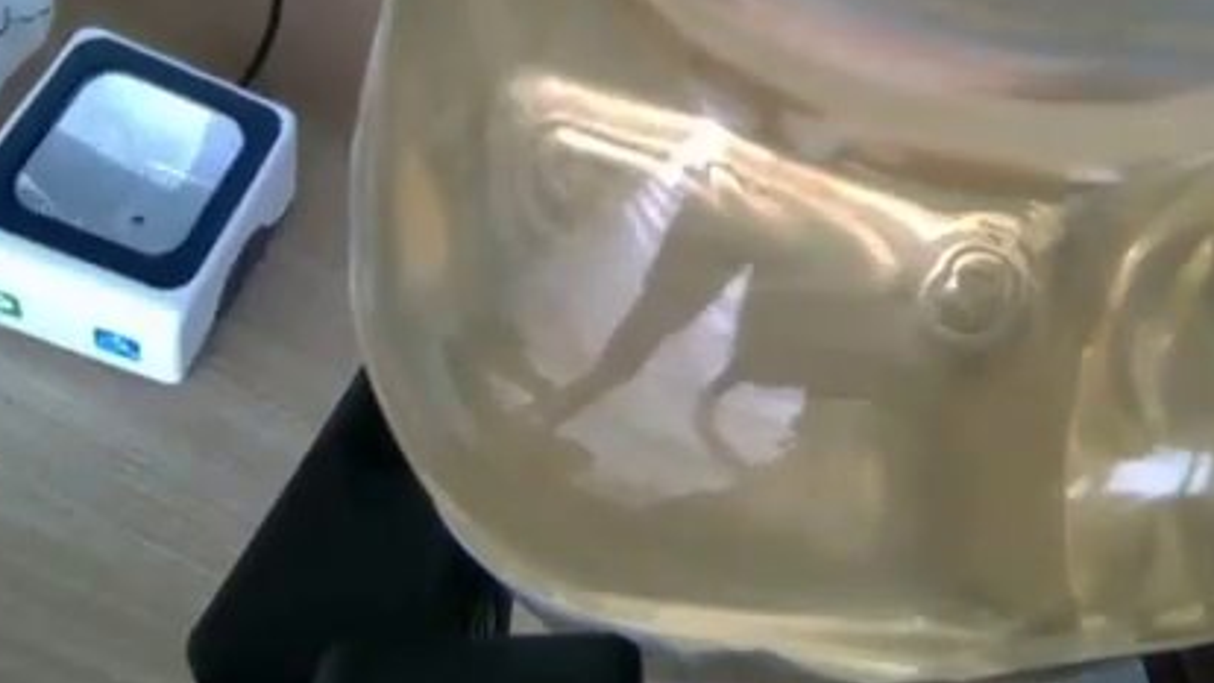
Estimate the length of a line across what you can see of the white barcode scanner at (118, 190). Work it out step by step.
Real span ~ 12.6 cm
Opposite edges: (53, 344), (174, 61)
Span in the image = sqrt((174 - 53)**2 + (344 - 61)**2) = 308 px
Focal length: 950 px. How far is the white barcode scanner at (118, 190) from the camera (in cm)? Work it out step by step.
Depth = focal length * real span / span in the image = 950 * 12.6 / 308 = 38.9 cm
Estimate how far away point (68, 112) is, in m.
0.376
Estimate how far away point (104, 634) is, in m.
0.341
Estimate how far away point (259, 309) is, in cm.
42.5
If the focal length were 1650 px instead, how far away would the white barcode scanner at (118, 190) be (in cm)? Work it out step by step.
Depth = focal length * real span / span in the image = 1650 * 12.6 / 308 = 67.5 cm
